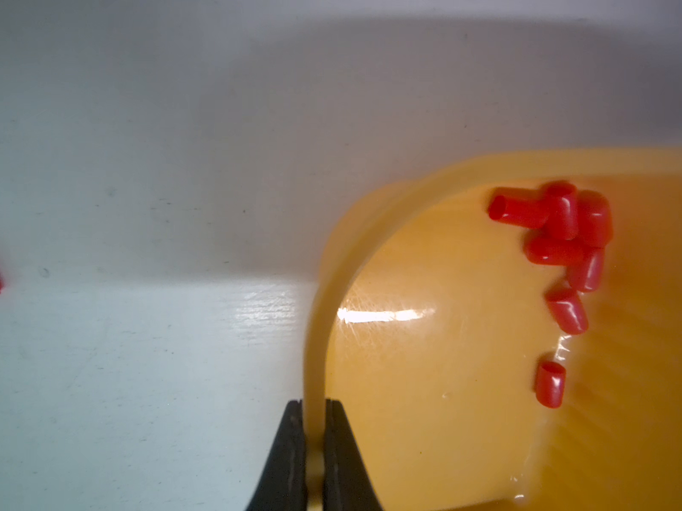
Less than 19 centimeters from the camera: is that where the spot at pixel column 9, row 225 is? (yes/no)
yes

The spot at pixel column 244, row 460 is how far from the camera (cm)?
Around 16.1 centimeters.

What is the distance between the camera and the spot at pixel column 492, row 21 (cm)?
11.1 centimeters or so.

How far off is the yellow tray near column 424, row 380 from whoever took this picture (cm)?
That's 16.0 centimeters.

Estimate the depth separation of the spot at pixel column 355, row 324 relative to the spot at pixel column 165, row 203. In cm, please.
My estimate is 3.0 centimeters.

